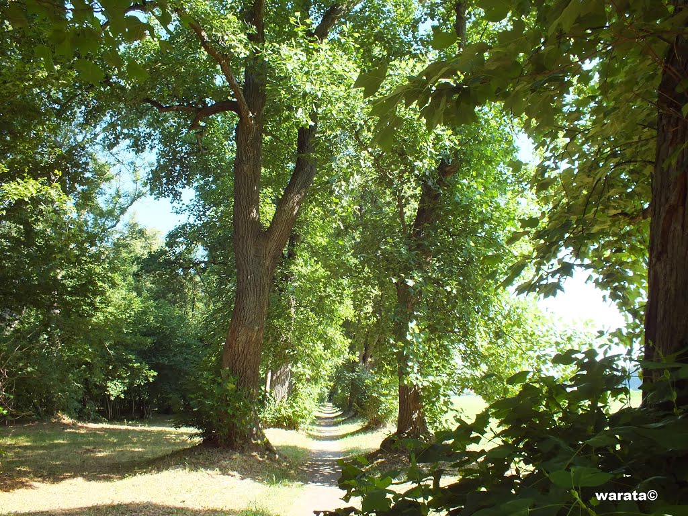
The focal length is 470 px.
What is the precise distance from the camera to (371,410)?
19.0 metres

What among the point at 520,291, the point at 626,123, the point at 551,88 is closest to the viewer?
the point at 551,88

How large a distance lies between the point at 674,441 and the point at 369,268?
8274 mm

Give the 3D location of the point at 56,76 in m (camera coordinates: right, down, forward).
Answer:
(-4.41, -2.79, 7.29)

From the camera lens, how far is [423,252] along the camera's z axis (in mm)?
9609

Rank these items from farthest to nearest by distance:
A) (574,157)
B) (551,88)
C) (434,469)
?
(574,157)
(551,88)
(434,469)

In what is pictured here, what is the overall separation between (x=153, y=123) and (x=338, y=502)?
10.4 meters

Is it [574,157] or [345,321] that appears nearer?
[574,157]

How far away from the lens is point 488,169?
10.5 meters

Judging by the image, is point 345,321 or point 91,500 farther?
point 345,321

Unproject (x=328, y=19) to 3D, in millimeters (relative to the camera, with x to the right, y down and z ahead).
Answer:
(-371, -5599, 11148)

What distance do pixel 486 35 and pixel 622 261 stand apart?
712 centimetres

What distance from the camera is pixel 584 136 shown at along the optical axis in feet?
10.3

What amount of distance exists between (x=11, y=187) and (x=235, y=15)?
566 centimetres

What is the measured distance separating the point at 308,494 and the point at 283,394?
11019 mm

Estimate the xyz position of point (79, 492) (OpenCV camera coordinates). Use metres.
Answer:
(-4.24, 3.76, 7.61)

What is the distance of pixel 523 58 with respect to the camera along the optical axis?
269cm

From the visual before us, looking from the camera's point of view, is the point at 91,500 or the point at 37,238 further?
the point at 37,238

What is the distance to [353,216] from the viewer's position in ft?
37.9

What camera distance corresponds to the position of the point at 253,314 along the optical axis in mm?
10281

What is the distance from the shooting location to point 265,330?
14.0m

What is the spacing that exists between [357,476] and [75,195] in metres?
12.8

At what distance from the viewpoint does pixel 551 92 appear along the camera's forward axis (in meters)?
1.98
